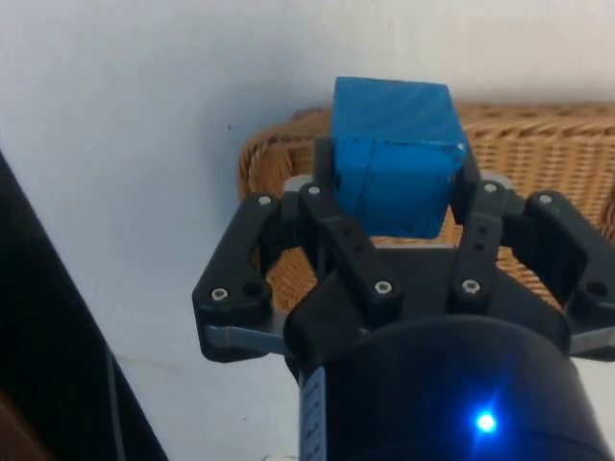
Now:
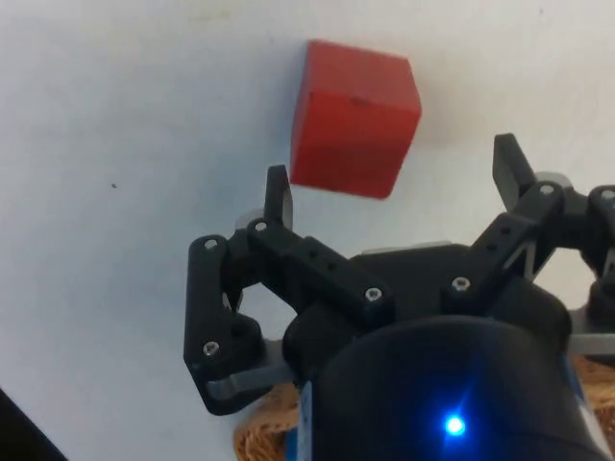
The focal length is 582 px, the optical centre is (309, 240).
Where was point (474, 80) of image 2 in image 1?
out of view
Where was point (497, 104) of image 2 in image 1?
out of view
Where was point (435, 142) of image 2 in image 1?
out of view
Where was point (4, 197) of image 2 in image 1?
out of view
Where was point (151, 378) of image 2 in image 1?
[151, 124]
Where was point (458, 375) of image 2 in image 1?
on the gripper
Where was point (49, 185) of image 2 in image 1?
out of view
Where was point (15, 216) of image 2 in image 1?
out of view
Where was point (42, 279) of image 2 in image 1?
out of view
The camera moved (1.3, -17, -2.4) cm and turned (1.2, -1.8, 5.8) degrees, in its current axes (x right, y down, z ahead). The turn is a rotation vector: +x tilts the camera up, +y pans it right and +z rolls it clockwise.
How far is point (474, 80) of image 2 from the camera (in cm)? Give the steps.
Same point in image 1: out of view, so can't triangulate
Depth by eye ≈ 28.9 cm
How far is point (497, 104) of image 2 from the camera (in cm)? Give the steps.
Same point in image 1: out of view, so can't triangulate
Depth by eye ≈ 29.8 cm
